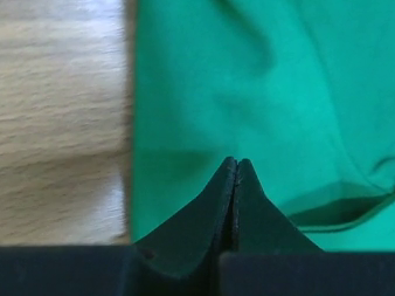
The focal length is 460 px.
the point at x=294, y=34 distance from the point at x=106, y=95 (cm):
7.0
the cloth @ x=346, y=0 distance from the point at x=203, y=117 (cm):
8.3
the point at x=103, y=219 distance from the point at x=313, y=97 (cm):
8.9
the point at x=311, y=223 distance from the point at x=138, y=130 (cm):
8.9
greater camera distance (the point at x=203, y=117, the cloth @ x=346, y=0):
cloth @ x=346, y=0
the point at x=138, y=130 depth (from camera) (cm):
15.9
